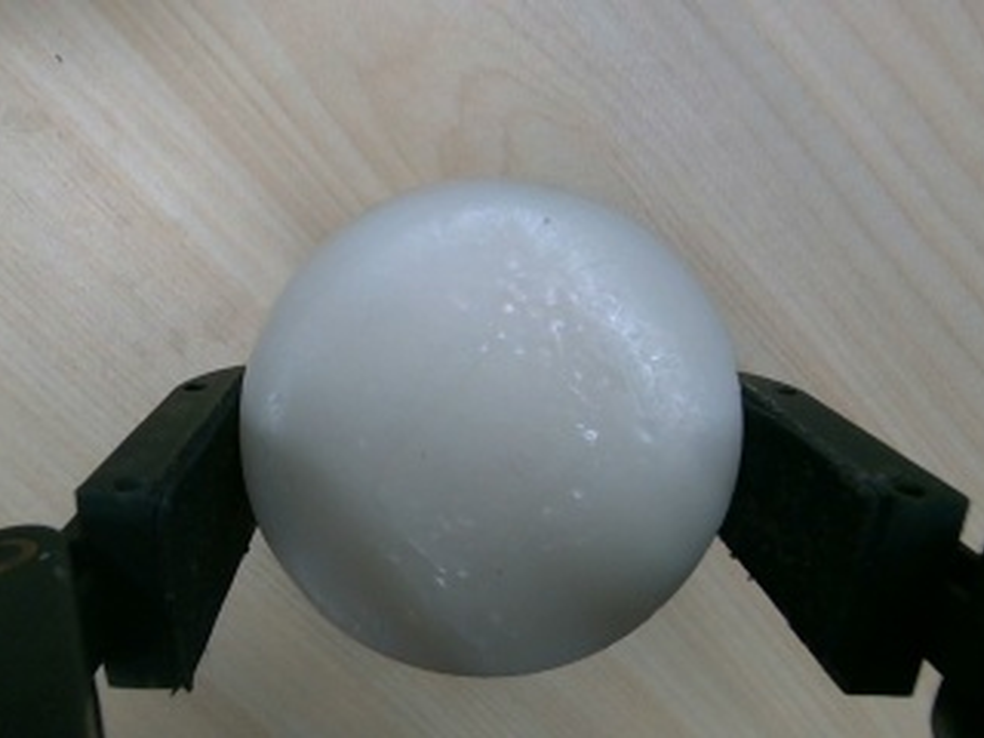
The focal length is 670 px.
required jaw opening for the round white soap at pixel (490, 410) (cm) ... 5.8
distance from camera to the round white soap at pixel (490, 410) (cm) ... 7.2
